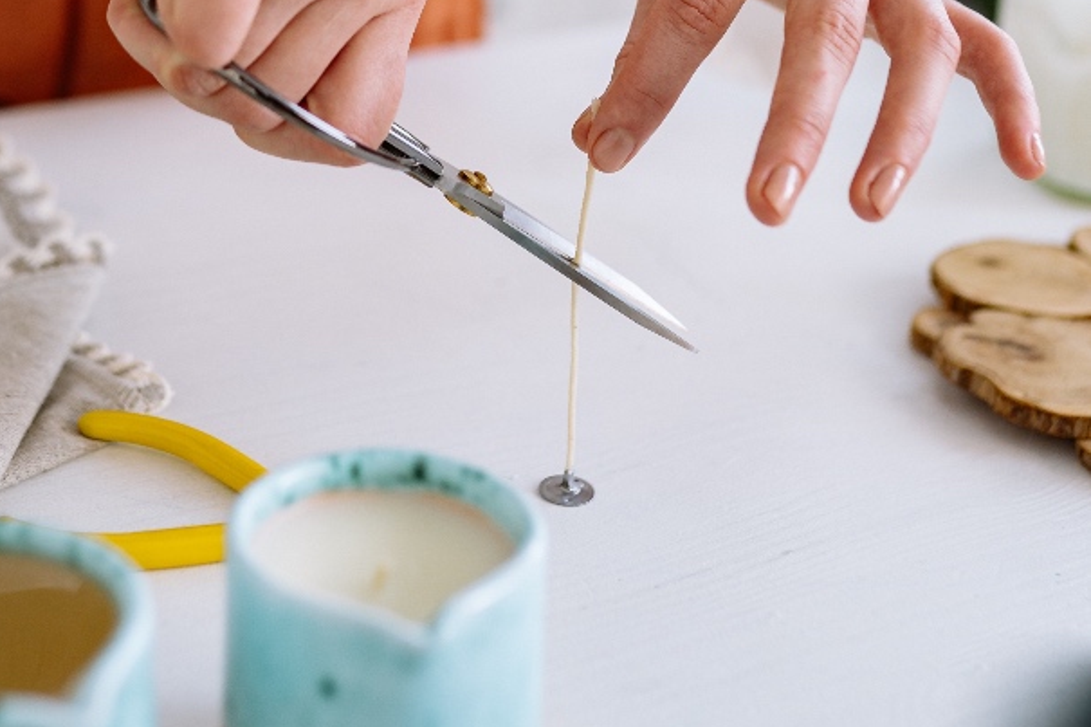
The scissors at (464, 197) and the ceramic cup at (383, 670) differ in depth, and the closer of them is the ceramic cup.
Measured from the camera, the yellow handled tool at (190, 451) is 64.8 cm away.
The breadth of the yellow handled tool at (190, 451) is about 4.8 cm.
